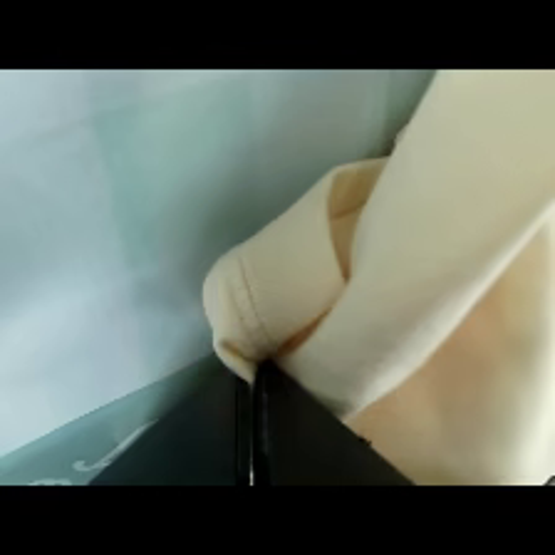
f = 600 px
Looking through the camera, the point at <323, 154> is about 16.5 cm away.
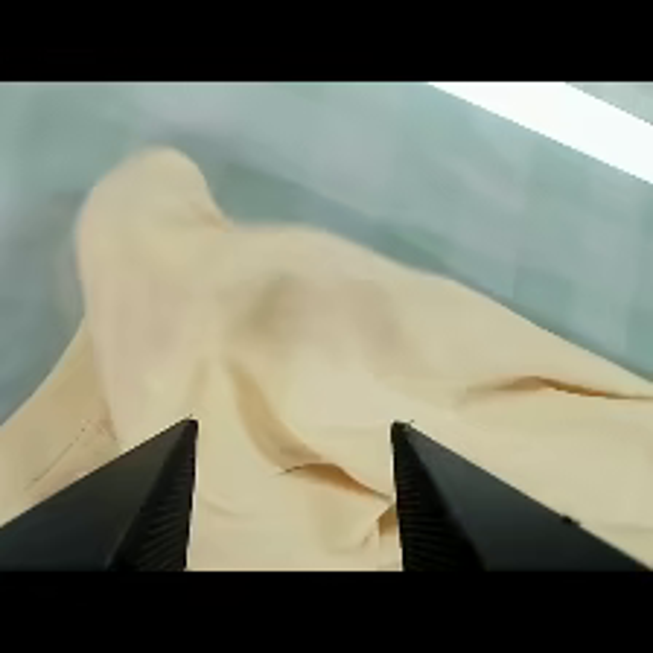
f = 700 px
Looking through the camera, the point at <266, 243> is about 30.4 cm away.
